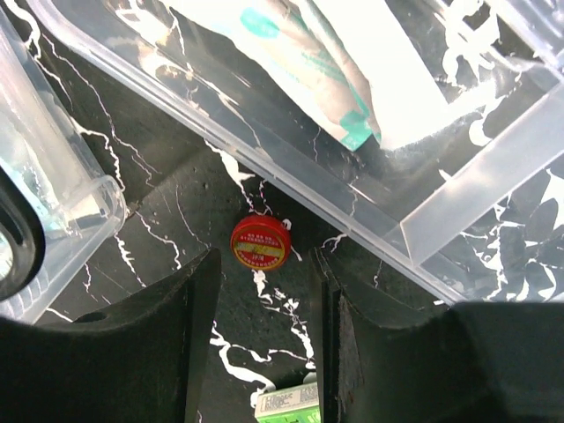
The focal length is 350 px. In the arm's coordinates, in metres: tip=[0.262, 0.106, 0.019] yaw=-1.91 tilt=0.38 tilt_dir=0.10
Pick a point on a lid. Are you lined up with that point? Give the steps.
Lid: pixel (261, 244)
Going straight down, the gripper lands at: (264, 252)
Error right in the image: about 0.000 m
Error up in the image: about 0.004 m
Image right, in the arm's axes = (cos(yaw), sin(yaw)) = (cos(-1.91), sin(-1.91)) = (-0.333, -0.943)
Image up, in the arm's axes = (-sin(yaw), cos(yaw)) = (0.943, -0.333)
Move = error right * image right + error up * image up = 0.000 * (-0.333, -0.943) + 0.004 * (0.943, -0.333) = (0.004, -0.001) m
Target = tip + move = (0.262, 0.106) + (0.004, -0.001) = (0.266, 0.105) m
Distance to move = sqrt(0.004^2 + (-0.001)^2) = 0.004 m
Lined up (within 0.02 m)? 0.004 < 0.02, so yes
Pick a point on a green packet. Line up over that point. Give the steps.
Green packet: pixel (293, 404)
Going straight down, the gripper lands at: (264, 252)
Error right in the image: about 0.018 m
Error up in the image: about -0.102 m
Image right, in the arm's axes = (cos(yaw), sin(yaw)) = (cos(-1.91), sin(-1.91)) = (-0.333, -0.943)
Image up, in the arm's axes = (-sin(yaw), cos(yaw)) = (0.943, -0.333)
Move = error right * image right + error up * image up = 0.018 * (-0.333, -0.943) + (-0.102) * (0.943, -0.333) = (-0.102, 0.017) m
Target = tip + move = (0.262, 0.106) + (-0.102, 0.017) = (0.160, 0.123) m
Distance to move = sqrt((-0.102)^2 + 0.017^2) = 0.103 m
Lined up already (within 0.02 m)? 0.103 >= 0.02, so no
